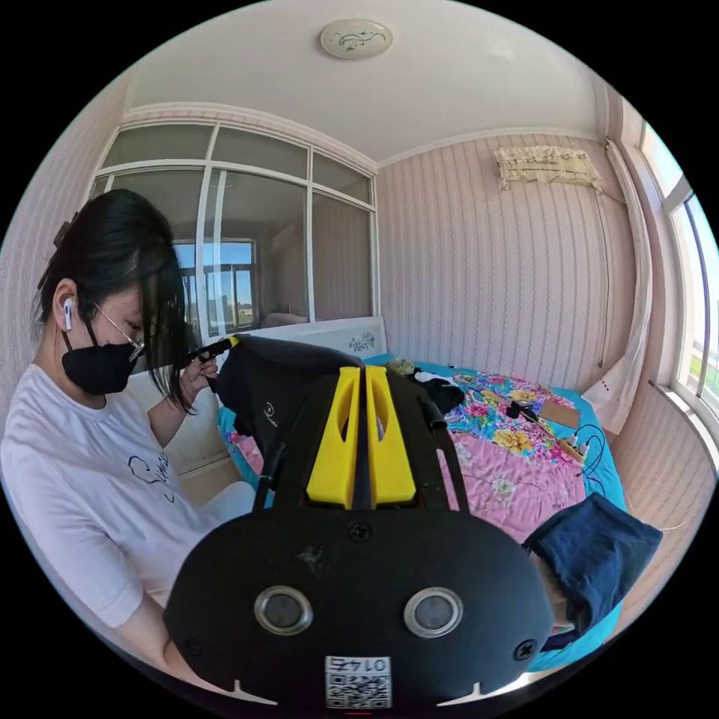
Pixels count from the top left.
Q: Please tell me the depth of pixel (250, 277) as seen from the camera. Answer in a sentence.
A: The depth of pixel (250, 277) is 137.1 cm.
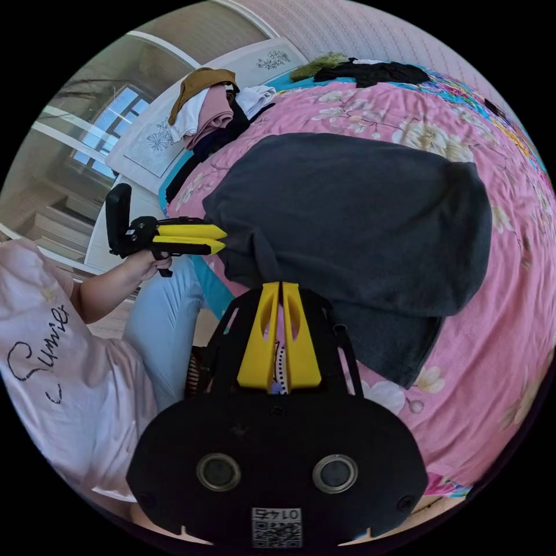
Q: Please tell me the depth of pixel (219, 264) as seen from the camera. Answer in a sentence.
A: The depth of pixel (219, 264) is 28.2 cm.
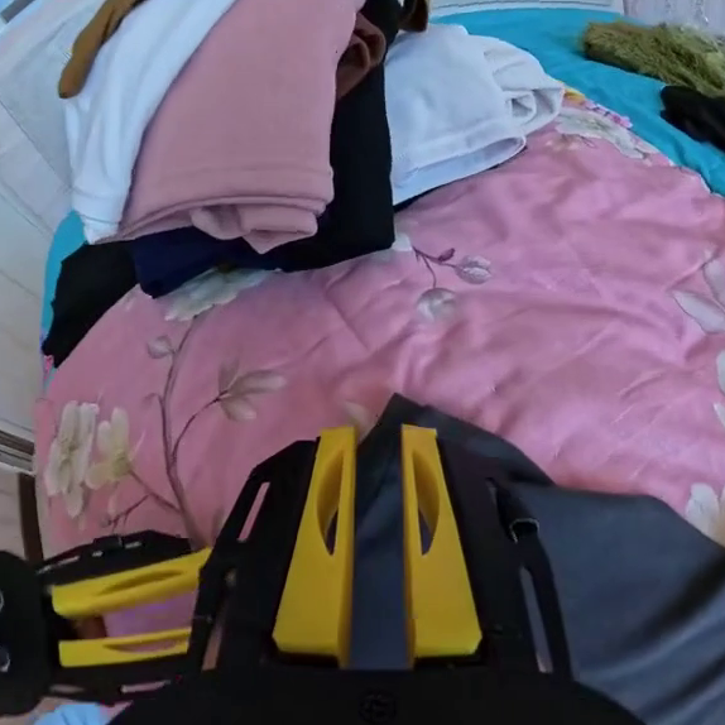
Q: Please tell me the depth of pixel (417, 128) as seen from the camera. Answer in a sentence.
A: The depth of pixel (417, 128) is 22.6 cm.
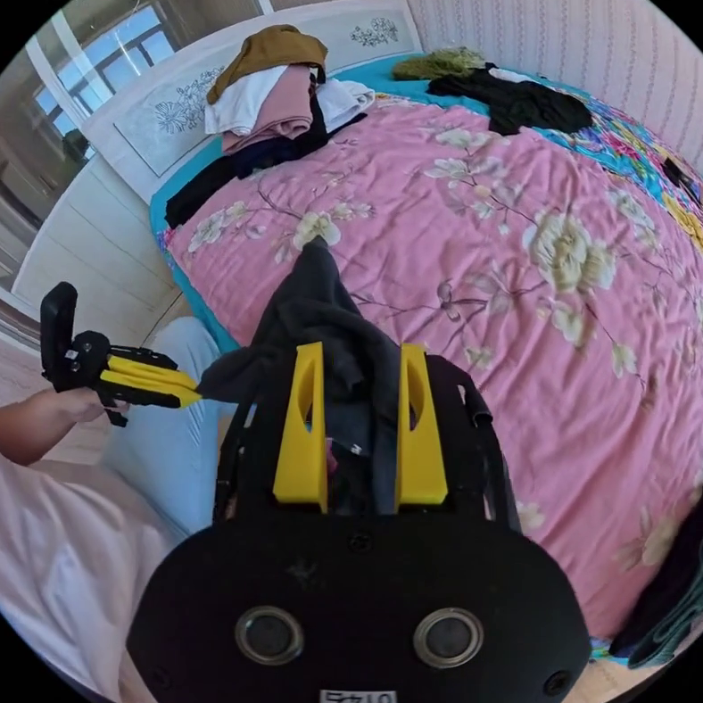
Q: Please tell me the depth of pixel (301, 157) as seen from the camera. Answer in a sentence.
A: The depth of pixel (301, 157) is 47.5 cm.
